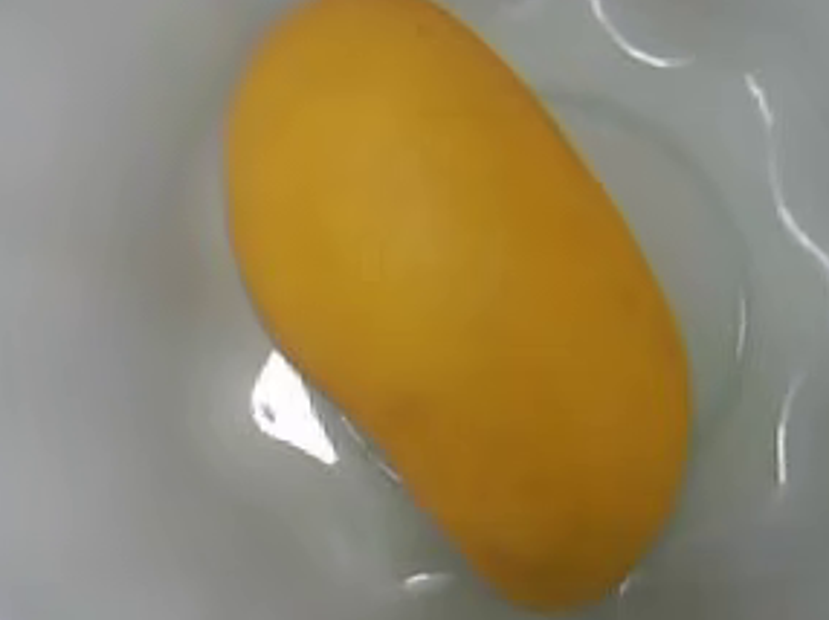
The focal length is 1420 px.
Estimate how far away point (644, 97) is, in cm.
28.9
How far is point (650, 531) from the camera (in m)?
0.251
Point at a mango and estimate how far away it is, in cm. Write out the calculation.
Pixel: (439, 259)
Endpoints: (256, 49), (669, 519)
Size in the image = √((669 − 256)² + (519 − 49)²) = 626 px
Actual size ≈ 11.0 cm
Depth = focal length × actual size / size in the image = 1420 × 11.0 / 626 = 25.0 cm
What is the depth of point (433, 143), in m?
0.238
